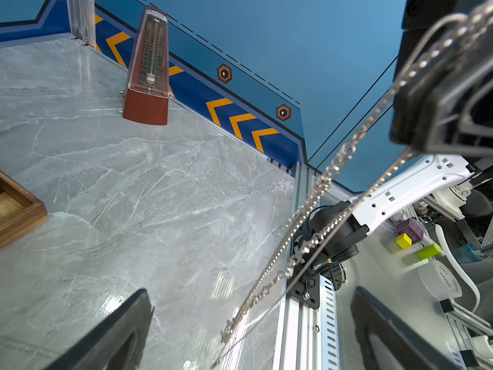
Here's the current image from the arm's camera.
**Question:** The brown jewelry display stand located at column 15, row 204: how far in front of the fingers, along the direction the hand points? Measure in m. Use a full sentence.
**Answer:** Ignoring sideways offset, the brown jewelry display stand located at column 15, row 204 is ahead of the fingertips along the approach axis by 0.172 m.

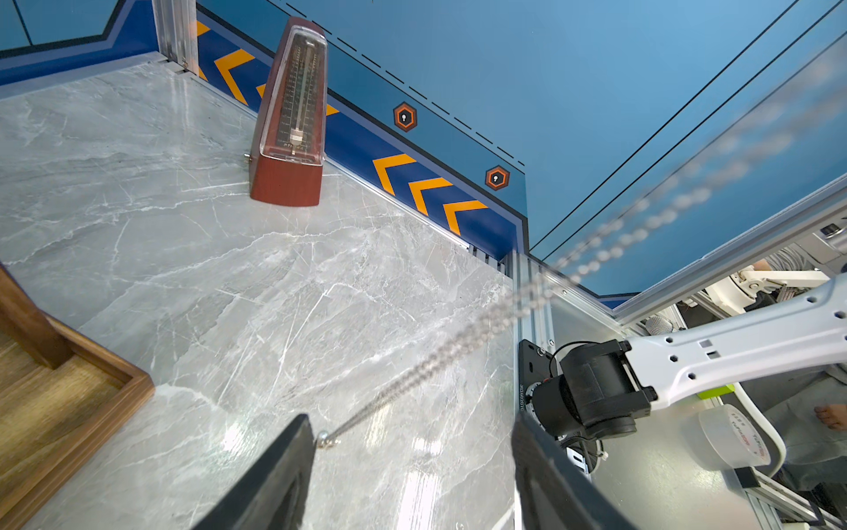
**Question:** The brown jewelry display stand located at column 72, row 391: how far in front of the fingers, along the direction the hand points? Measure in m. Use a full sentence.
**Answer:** Ignoring sideways offset, the brown jewelry display stand located at column 72, row 391 is ahead of the fingertips along the approach axis by 0.097 m.

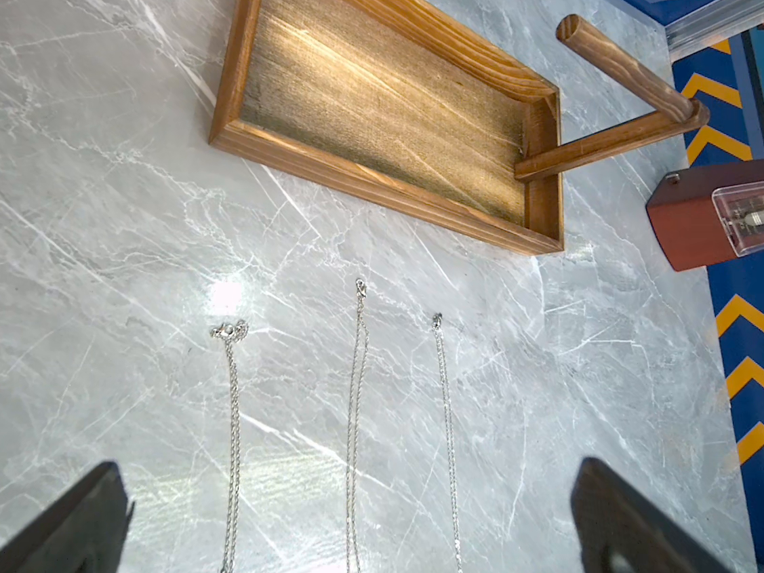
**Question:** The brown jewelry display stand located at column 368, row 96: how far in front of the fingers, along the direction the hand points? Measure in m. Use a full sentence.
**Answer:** Ignoring sideways offset, the brown jewelry display stand located at column 368, row 96 is ahead of the fingertips along the approach axis by 0.293 m.

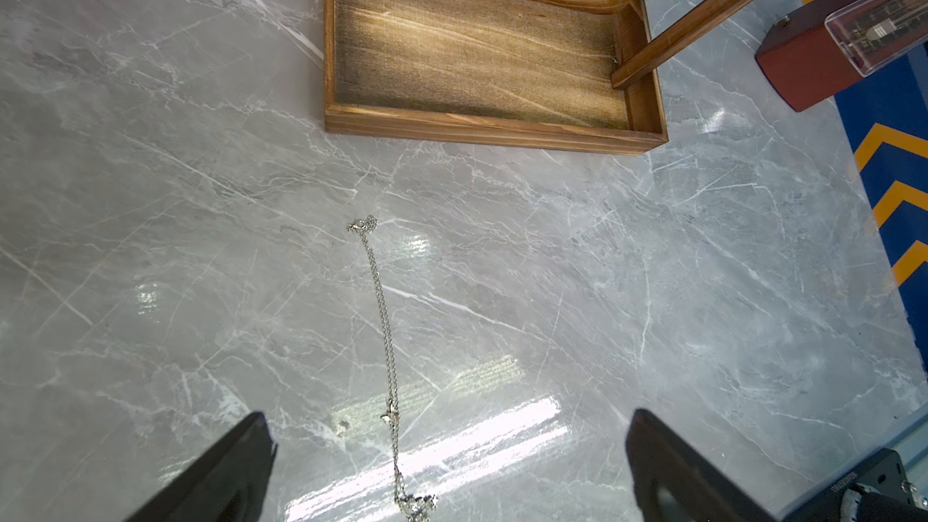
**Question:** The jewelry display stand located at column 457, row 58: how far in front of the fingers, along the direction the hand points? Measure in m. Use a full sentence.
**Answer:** Ignoring sideways offset, the jewelry display stand located at column 457, row 58 is ahead of the fingertips along the approach axis by 0.285 m.

